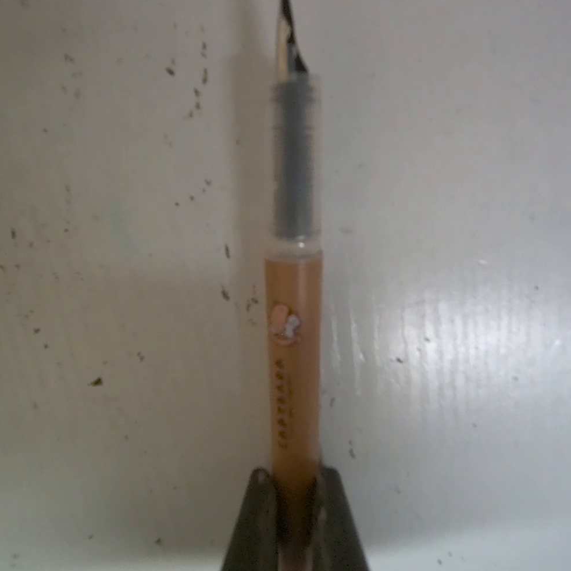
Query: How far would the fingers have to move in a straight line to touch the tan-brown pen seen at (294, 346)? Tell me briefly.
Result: Measured from the fingertips, the tan-brown pen seen at (294, 346) is 1.5in away.
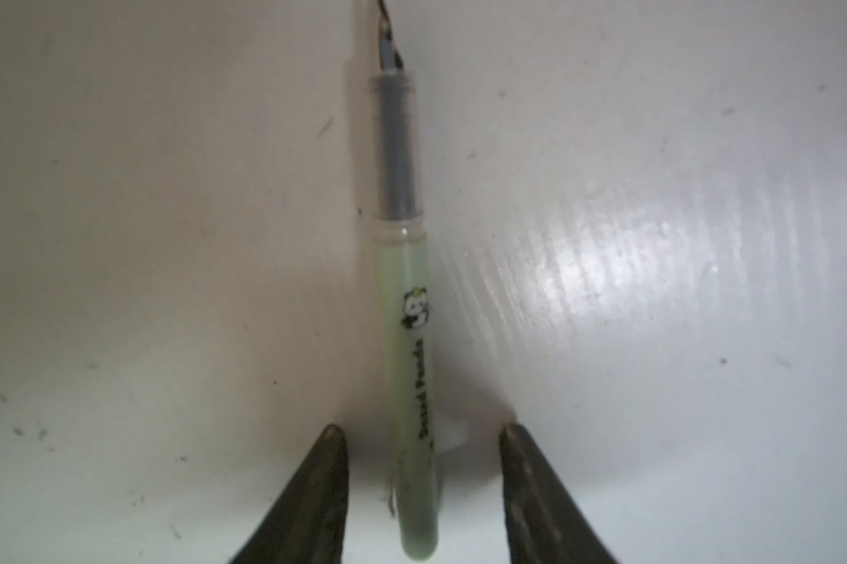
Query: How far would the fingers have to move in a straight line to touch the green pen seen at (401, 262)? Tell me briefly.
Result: Measured from the fingertips, the green pen seen at (401, 262) is 1.9in away.
